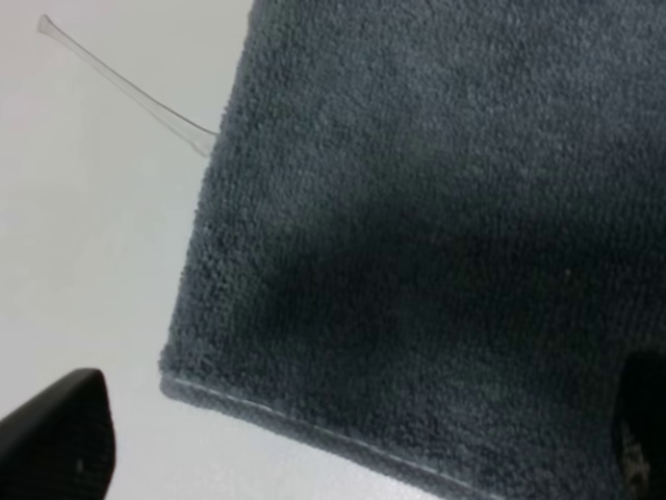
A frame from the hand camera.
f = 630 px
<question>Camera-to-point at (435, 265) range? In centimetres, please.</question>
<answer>14.9 cm</answer>
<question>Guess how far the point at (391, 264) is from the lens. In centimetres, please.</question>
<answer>15.1 cm</answer>
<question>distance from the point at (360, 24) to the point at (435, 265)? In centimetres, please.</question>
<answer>6.0 cm</answer>
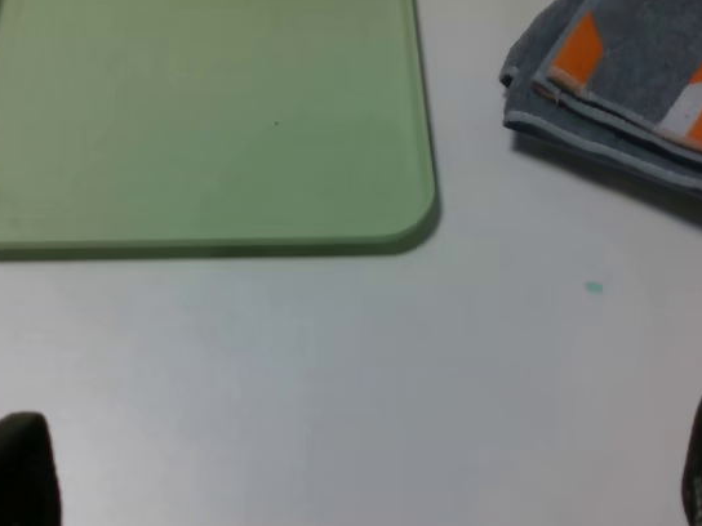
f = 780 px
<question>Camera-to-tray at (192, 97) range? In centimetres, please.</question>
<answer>45.2 cm</answer>
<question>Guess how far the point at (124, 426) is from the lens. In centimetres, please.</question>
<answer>35.3 cm</answer>
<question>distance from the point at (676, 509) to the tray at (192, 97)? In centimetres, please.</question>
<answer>32.6 cm</answer>
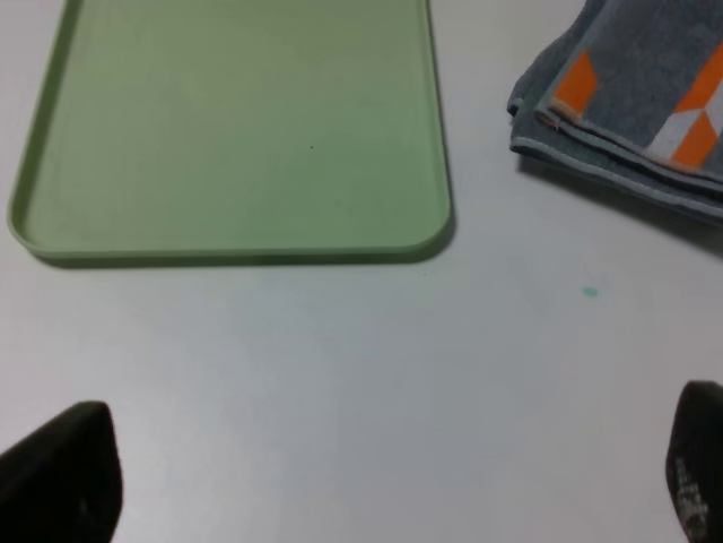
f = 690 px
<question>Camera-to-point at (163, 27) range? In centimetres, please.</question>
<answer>49.9 cm</answer>
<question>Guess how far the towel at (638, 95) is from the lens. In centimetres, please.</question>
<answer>43.0 cm</answer>
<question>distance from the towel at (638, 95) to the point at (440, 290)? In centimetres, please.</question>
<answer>17.7 cm</answer>
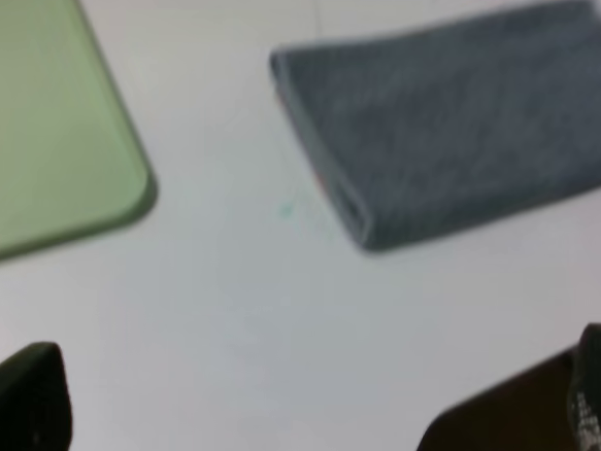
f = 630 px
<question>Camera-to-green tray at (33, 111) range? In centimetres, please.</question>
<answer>43.3 cm</answer>
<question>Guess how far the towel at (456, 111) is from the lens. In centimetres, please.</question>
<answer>47.2 cm</answer>
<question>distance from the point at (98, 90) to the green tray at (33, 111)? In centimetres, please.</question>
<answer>4.7 cm</answer>
